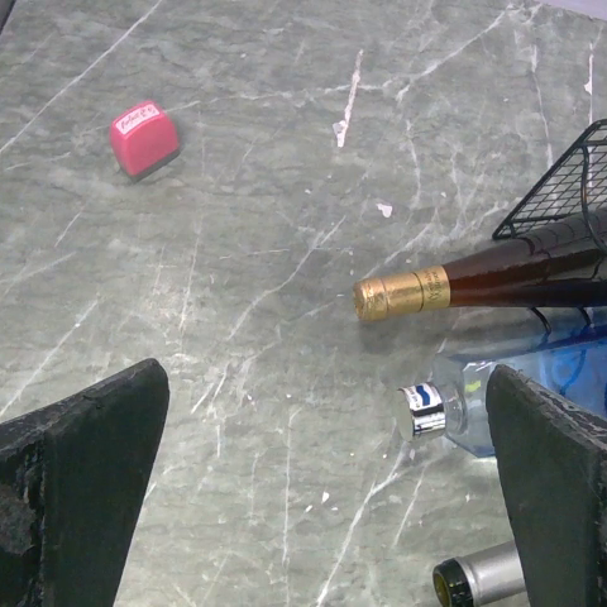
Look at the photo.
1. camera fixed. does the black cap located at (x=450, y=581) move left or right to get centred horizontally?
left
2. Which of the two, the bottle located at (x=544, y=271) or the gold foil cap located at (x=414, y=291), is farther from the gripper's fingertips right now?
bottle
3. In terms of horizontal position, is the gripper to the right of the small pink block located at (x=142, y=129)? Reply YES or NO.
YES
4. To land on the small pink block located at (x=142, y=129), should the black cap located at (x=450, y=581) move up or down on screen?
up
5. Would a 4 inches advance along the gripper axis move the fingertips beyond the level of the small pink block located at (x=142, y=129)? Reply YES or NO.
NO
